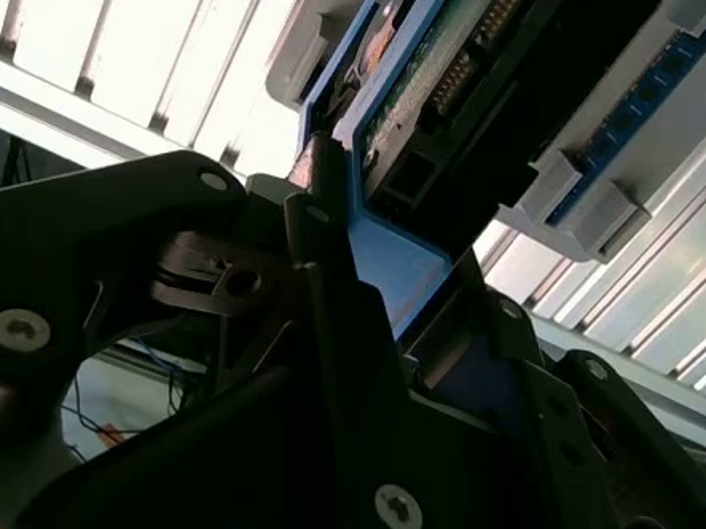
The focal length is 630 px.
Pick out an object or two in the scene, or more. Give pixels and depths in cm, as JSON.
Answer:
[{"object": "disk", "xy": [493, 16], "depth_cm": 11.2}]

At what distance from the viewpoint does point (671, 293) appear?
384 millimetres

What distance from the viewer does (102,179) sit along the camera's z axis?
9.7cm

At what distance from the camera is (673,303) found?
0.39 m

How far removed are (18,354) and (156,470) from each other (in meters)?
0.02

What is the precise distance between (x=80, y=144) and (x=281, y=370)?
28.7 centimetres

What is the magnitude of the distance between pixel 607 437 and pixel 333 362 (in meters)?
0.06

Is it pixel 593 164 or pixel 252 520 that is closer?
pixel 252 520

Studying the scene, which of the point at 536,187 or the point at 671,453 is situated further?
the point at 536,187

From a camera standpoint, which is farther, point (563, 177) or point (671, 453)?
point (563, 177)

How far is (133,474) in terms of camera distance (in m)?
0.06

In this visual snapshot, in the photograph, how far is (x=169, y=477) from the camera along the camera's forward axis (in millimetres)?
64

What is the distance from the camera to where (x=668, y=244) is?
1.197ft

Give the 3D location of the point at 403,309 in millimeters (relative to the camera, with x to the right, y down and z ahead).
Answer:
(11, 10, 138)

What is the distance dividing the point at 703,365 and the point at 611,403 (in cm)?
35.3

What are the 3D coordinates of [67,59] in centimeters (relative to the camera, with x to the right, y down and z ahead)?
(-14.1, -10.1, 30.3)

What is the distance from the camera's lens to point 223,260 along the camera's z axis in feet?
0.35

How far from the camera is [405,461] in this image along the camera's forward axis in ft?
0.24
